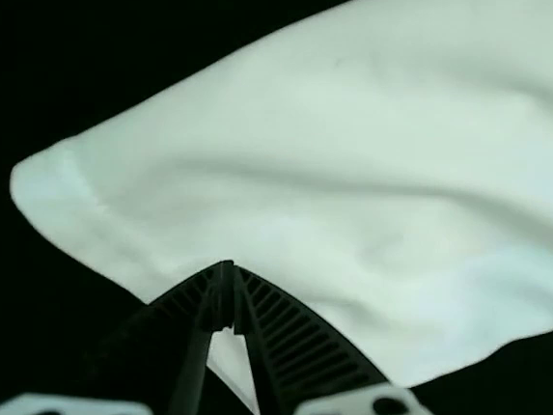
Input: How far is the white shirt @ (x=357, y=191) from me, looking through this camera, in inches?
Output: Roughly 6.2 inches from the viewpoint.
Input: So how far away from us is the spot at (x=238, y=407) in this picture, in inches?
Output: Looks like 7.1 inches.
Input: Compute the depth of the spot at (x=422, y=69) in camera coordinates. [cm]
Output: Estimated at 15.3 centimeters.
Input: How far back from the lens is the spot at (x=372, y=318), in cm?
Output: The spot at (x=372, y=318) sits about 16.3 centimeters away.
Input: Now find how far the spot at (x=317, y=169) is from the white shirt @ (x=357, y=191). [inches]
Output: My estimate is 0.6 inches.
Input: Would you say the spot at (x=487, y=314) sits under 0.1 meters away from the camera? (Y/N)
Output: N.
